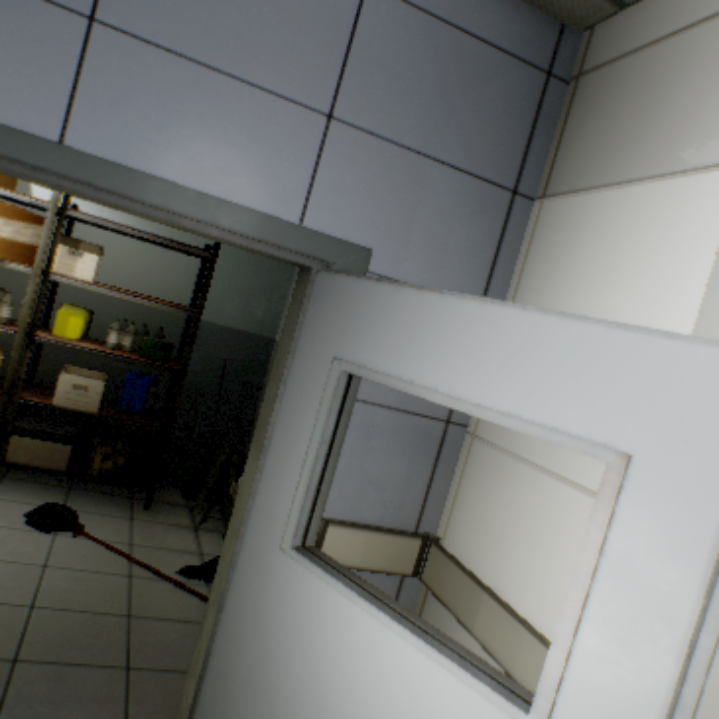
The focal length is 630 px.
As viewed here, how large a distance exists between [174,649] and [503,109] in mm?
3078

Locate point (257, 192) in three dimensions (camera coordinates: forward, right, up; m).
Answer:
(2.24, -0.36, 0.59)

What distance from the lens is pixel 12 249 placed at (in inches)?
190

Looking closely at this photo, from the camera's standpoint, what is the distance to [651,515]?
1345mm

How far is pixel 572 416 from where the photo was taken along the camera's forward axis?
4.93 feet

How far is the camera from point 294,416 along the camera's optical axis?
86.2 inches

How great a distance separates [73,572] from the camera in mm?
3842

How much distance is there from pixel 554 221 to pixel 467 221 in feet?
1.09

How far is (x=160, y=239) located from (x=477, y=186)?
3.21 metres

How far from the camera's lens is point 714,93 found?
1867 millimetres

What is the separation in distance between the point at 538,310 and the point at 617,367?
0.98 feet

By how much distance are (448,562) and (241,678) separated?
2.82ft

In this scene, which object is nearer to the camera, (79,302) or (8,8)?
(8,8)

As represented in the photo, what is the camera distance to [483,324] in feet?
5.64

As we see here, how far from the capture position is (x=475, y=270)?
2563 mm

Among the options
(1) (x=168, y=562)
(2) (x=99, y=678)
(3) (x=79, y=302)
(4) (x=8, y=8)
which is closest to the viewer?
(4) (x=8, y=8)

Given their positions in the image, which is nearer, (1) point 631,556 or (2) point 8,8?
(1) point 631,556

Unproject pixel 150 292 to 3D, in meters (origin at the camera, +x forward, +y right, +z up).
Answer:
(5.71, -1.88, 0.60)

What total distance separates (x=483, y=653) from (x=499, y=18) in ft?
7.74

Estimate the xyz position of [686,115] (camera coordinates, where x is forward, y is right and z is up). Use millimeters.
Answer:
(1946, 1004, 748)

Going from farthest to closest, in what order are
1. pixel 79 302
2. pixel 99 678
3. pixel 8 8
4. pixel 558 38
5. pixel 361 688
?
1. pixel 79 302
2. pixel 99 678
3. pixel 558 38
4. pixel 8 8
5. pixel 361 688

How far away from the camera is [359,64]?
230 cm

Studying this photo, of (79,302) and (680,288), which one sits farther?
(79,302)
